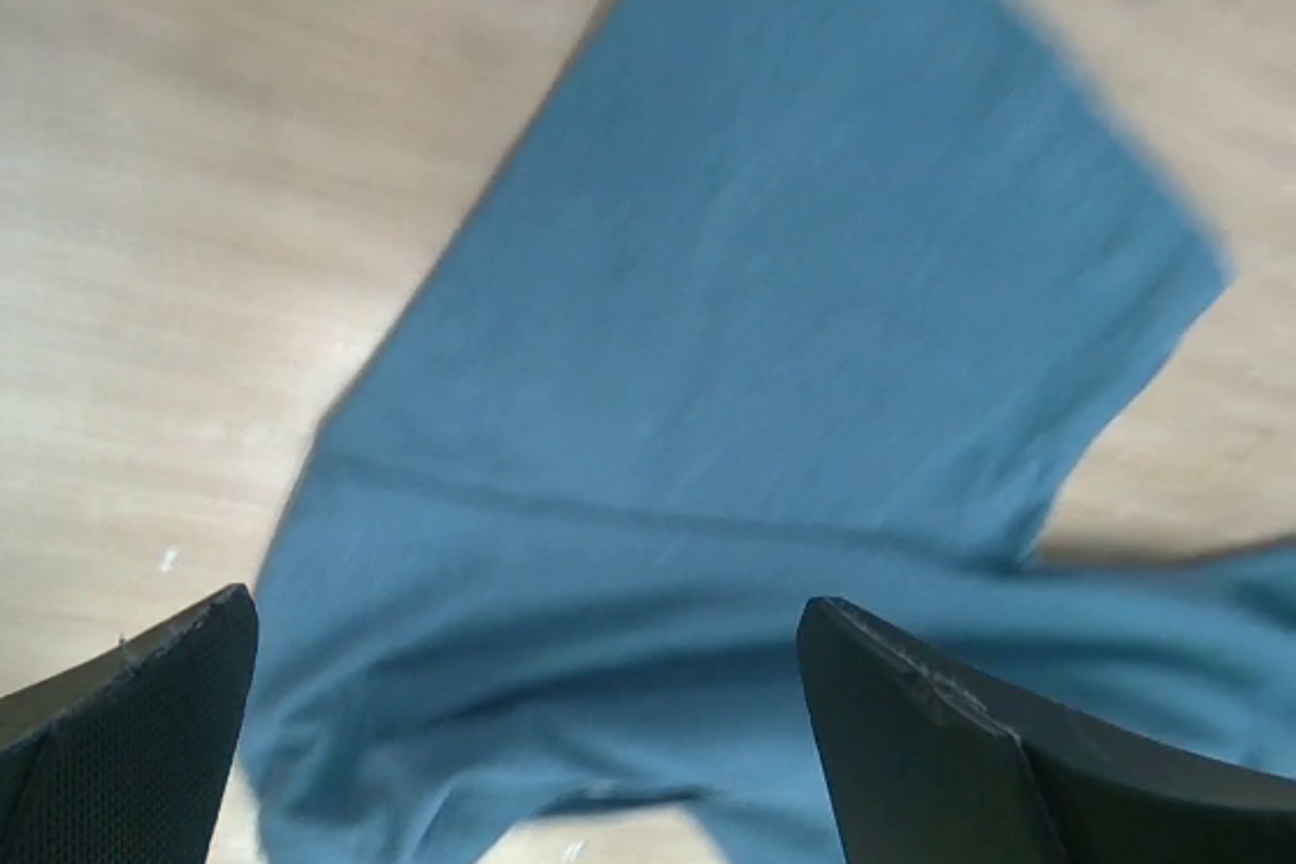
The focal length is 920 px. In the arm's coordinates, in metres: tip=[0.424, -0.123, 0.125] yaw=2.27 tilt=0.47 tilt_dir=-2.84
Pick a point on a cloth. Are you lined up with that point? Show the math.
Cloth: pixel (818, 270)
Going straight down, the gripper lands at: (459, 389)
Offset right in the image ~ 0.099 m
Offset up in the image ~ 0.029 m
Image right, in the arm's axes = (cos(yaw), sin(yaw)) = (cos(2.27), sin(2.27)) = (-0.644, 0.765)
Image up, in the arm's axes = (-sin(yaw), cos(yaw)) = (-0.765, -0.644)
Move = offset right * image right + offset up * image up = 0.099 * (-0.644, 0.765) + 0.029 * (-0.765, -0.644) = (-0.086, 0.057) m
Target = tip + move = (0.424, -0.123) + (-0.086, 0.057) = (0.338, -0.066) m
Distance to move = sqrt((-0.086)**2 + 0.057**2) = 0.103 m
Lined up (within 0.02 m)? 0.103 >= 0.02, so no
